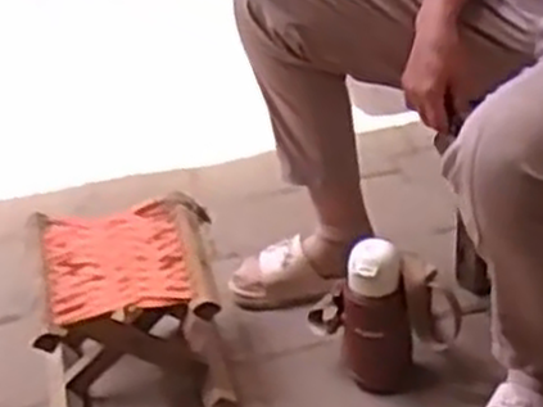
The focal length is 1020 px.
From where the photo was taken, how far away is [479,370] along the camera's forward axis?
55.24 inches

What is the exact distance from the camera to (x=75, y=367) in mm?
1395

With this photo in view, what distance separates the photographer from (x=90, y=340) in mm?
1471

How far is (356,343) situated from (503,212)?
0.41 meters

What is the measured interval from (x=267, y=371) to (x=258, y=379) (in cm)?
1.7

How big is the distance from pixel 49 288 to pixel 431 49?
557 mm

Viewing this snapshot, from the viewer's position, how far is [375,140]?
1860mm

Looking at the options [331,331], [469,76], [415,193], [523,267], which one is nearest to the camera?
[523,267]

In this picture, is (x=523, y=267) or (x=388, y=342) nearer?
(x=523, y=267)

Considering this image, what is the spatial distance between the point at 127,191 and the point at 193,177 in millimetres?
119

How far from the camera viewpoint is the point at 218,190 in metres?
1.87

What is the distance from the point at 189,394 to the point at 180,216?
243 millimetres

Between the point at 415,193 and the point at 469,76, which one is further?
the point at 415,193

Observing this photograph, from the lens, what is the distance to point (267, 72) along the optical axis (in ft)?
4.43

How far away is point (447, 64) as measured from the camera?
122.4 centimetres

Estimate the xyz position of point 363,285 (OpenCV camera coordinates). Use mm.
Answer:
(113, 101, 1254)

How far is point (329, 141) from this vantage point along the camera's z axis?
4.615ft

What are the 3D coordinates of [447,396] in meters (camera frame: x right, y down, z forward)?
(0.237, 0.261, 1.365)

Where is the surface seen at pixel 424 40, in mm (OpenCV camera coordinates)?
(185, -197, 1235)

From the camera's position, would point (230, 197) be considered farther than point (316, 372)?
Yes

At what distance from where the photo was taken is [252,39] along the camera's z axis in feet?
4.36

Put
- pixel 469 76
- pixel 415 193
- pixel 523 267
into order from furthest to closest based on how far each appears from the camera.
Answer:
1. pixel 415 193
2. pixel 469 76
3. pixel 523 267

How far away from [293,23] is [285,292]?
418mm
